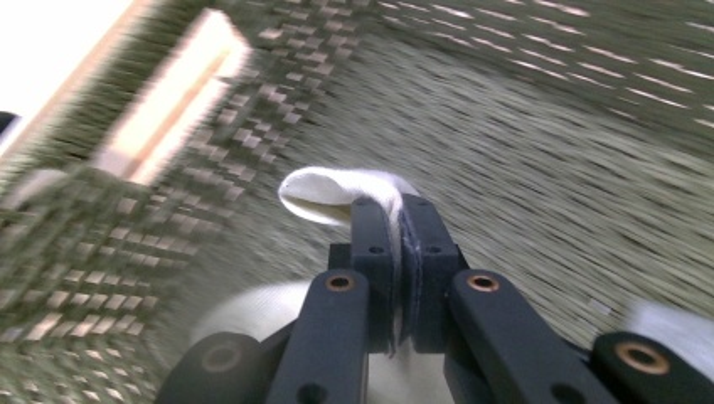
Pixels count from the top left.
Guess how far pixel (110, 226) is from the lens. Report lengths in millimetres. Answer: 159 millimeters
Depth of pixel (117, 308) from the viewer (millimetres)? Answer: 187 millimeters
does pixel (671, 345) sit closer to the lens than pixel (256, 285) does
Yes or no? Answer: Yes
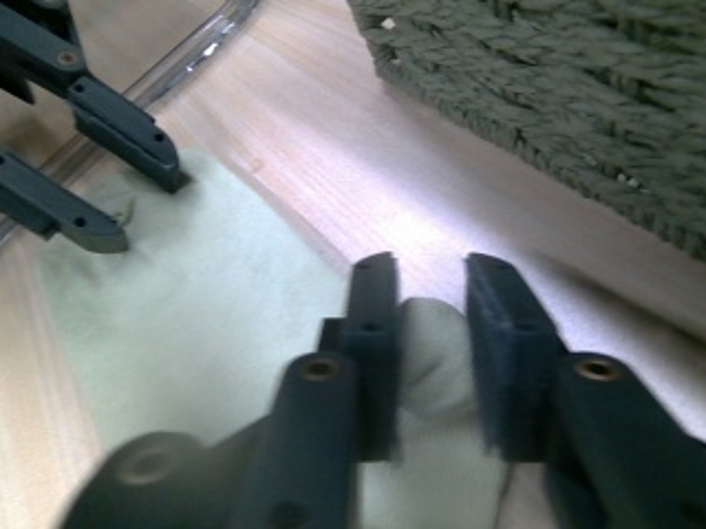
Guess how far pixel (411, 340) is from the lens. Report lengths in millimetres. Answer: 96 millimeters
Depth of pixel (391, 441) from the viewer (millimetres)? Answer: 74 millimeters
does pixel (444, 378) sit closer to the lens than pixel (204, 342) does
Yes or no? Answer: Yes
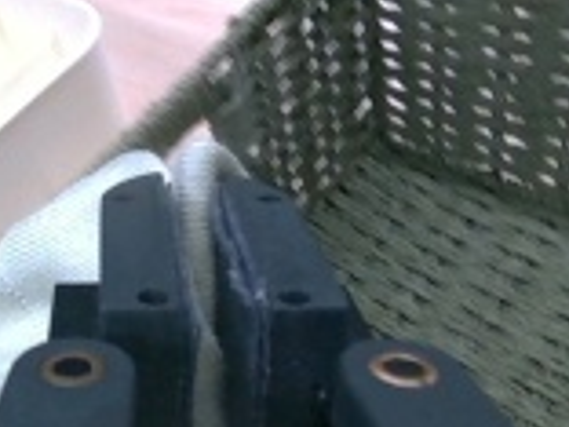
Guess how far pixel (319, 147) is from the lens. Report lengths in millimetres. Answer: 322 millimeters
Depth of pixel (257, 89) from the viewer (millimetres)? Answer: 269 millimeters
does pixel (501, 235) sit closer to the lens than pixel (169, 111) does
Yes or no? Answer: No
